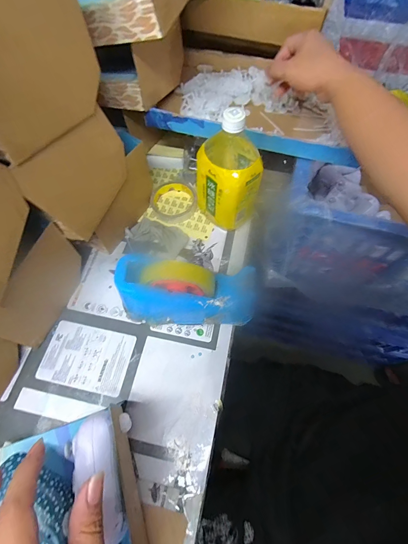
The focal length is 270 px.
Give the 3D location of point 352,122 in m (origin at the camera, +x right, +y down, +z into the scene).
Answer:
(0.189, -0.191, 0.348)

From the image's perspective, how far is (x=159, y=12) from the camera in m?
0.315

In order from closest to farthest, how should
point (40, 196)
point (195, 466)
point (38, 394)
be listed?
point (40, 196) < point (195, 466) < point (38, 394)

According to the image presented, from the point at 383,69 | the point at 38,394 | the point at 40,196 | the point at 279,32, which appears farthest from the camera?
the point at 383,69

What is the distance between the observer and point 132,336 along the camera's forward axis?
426 millimetres

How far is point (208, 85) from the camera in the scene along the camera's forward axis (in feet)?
1.648

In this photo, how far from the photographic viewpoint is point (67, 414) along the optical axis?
37.6 cm

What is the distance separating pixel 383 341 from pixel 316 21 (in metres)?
0.805

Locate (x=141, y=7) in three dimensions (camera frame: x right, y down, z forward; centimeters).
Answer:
(-7.3, -30.6, 31.6)

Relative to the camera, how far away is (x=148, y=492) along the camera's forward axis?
13.41 inches

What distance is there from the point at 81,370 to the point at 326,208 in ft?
1.440

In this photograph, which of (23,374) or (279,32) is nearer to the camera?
(23,374)

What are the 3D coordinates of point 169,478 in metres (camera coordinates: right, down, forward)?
(-0.044, 0.267, 0.348)

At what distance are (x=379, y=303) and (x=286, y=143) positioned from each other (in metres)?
0.451

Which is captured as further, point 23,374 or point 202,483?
point 23,374

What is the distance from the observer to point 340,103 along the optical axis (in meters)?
0.350

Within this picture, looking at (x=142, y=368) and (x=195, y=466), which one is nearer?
(x=195, y=466)

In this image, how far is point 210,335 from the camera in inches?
16.74

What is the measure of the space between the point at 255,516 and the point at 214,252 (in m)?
0.453

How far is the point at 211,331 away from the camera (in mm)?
428

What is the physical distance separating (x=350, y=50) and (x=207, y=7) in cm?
67.5

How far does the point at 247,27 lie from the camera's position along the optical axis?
1.561 feet

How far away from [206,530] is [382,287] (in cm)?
56.0
